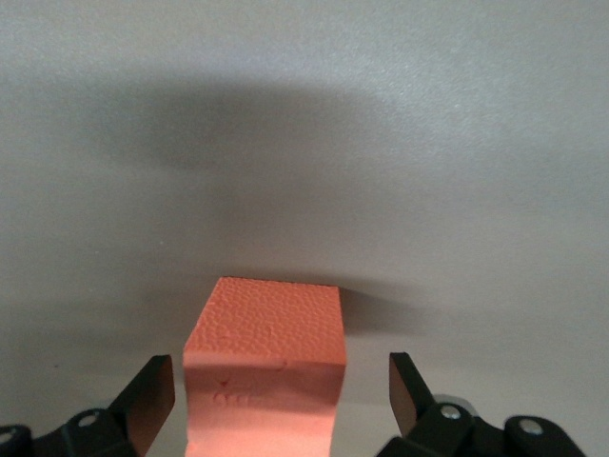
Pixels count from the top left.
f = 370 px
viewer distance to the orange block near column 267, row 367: 12.8 centimeters
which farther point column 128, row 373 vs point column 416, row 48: point column 128, row 373
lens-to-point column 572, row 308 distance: 18.4 centimeters
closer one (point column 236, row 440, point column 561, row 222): point column 236, row 440
